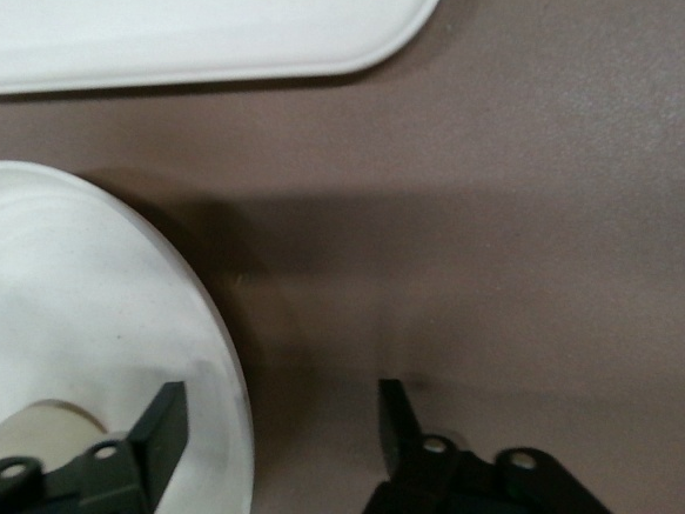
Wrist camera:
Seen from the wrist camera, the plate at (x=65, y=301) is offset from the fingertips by 93 millimetres left.
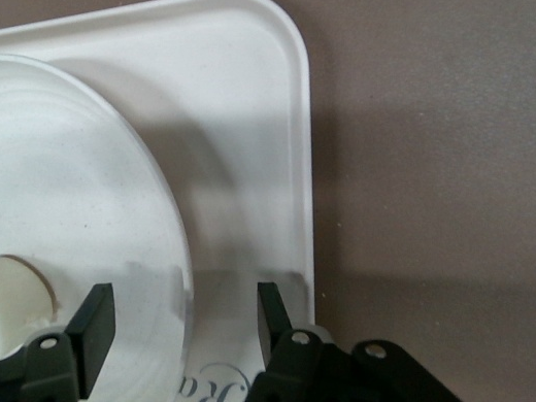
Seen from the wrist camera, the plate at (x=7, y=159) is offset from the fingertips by 97 millimetres left.
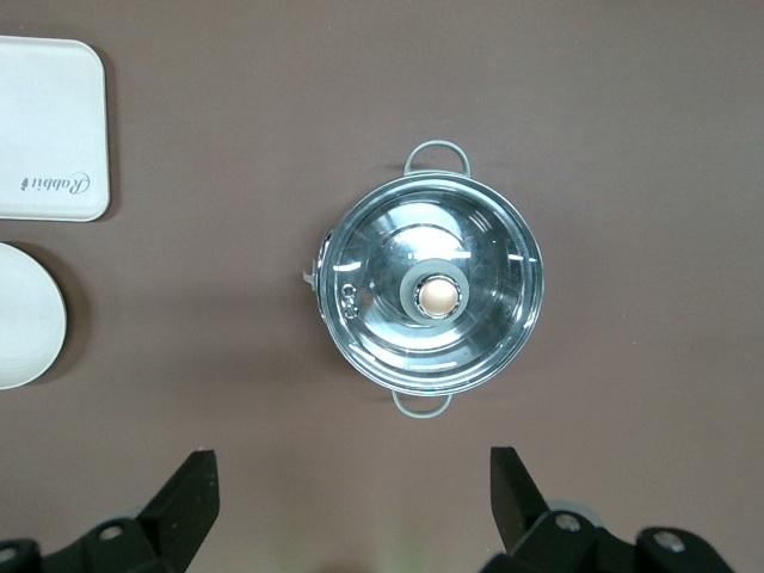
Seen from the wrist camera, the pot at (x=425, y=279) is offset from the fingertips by 53 millimetres right.
